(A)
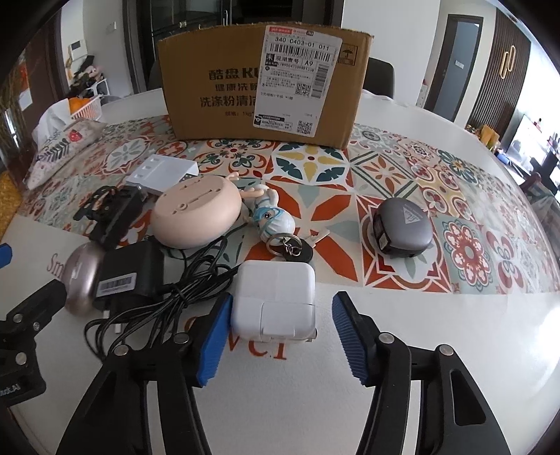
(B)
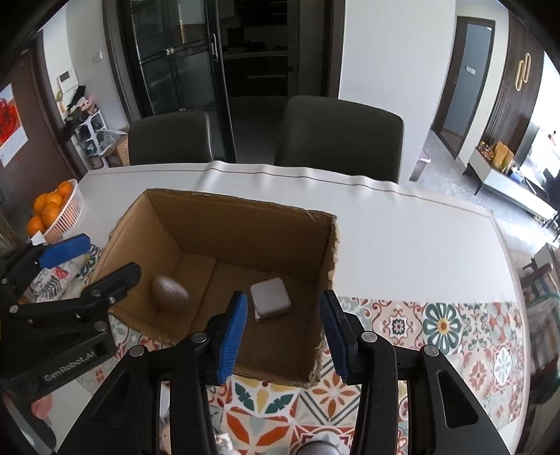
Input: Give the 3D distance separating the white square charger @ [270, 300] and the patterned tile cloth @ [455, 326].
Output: around 321 millimetres
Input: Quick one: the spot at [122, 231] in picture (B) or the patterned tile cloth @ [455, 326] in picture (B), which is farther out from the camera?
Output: the patterned tile cloth @ [455, 326] in picture (B)
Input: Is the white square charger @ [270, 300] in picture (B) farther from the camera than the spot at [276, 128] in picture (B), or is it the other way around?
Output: the spot at [276, 128] in picture (B)
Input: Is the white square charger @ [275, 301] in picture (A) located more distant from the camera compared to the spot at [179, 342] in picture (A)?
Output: yes
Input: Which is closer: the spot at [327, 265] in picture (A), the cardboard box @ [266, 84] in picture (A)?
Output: the spot at [327, 265] in picture (A)
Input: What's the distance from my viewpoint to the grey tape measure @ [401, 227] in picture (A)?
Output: around 145 millimetres
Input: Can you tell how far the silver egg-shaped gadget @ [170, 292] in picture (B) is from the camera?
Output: around 263 millimetres
